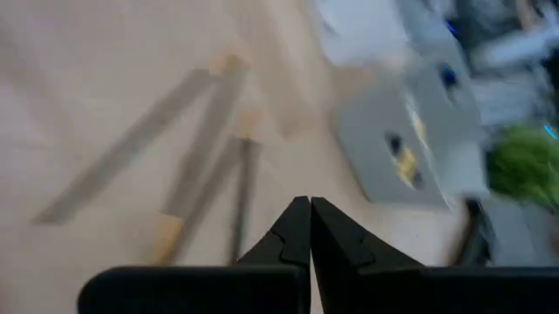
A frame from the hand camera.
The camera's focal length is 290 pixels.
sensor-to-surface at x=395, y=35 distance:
404 mm.
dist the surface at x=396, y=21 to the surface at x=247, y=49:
287 mm.
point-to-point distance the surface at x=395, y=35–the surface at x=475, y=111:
150 mm.
